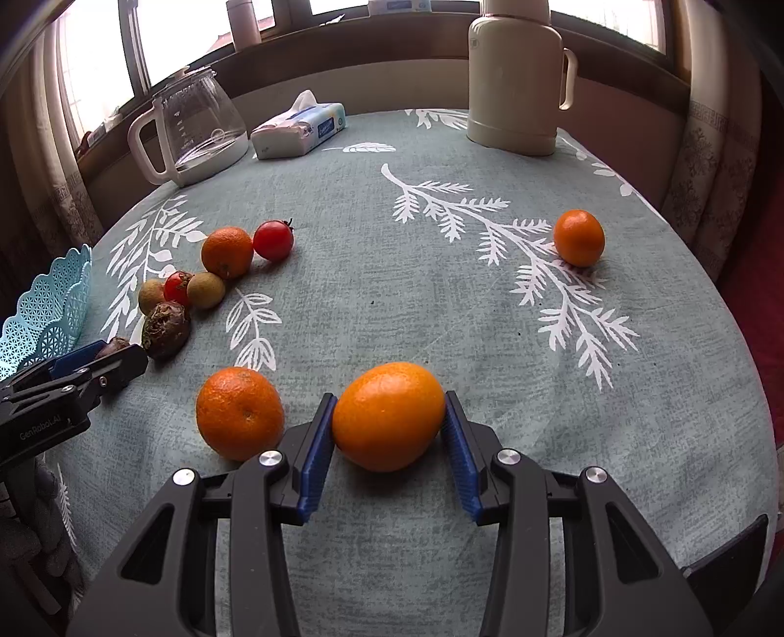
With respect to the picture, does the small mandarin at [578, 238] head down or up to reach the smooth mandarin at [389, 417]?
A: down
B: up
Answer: A
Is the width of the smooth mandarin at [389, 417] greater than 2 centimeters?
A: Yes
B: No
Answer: A
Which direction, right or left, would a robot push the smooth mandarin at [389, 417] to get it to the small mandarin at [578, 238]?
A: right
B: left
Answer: A
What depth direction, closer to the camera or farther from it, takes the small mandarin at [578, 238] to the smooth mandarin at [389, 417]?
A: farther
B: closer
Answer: B
